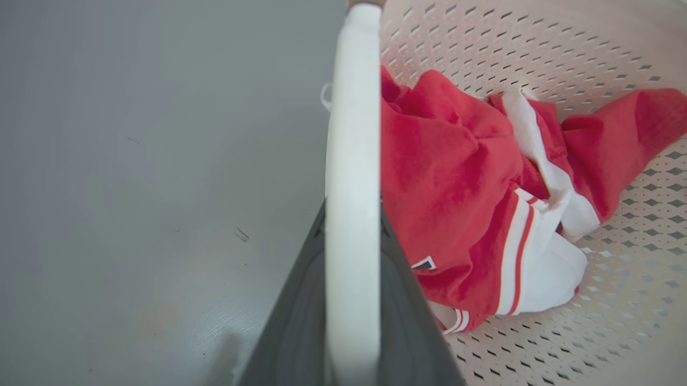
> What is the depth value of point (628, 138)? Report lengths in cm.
17.6
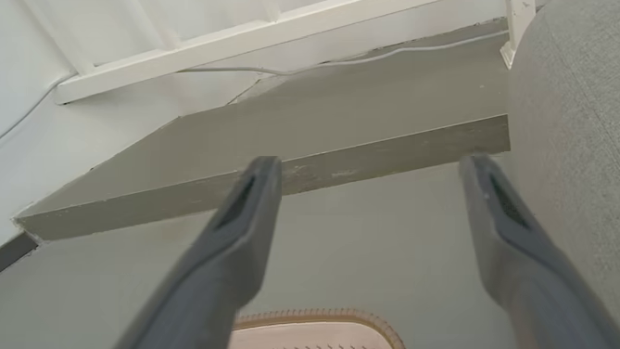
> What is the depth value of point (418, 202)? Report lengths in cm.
68.4
